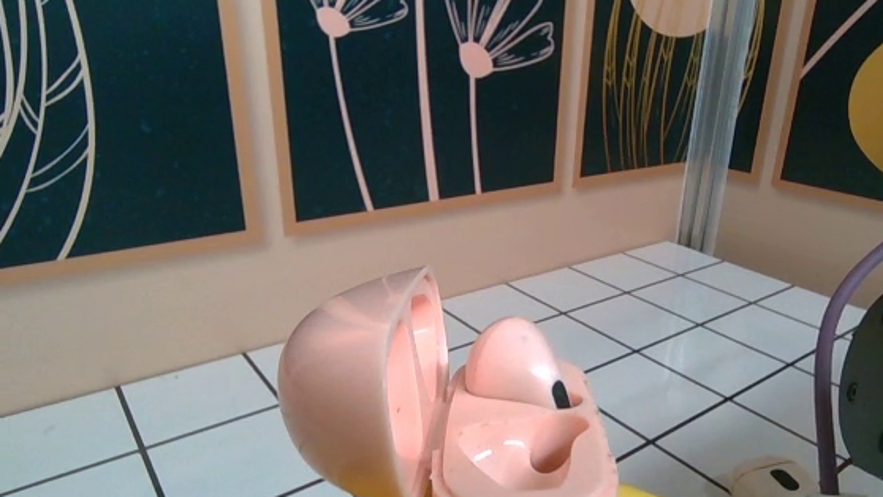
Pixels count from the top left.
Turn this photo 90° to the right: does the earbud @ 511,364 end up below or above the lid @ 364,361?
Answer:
Below.
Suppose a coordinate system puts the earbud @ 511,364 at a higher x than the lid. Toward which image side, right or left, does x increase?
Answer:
Right.
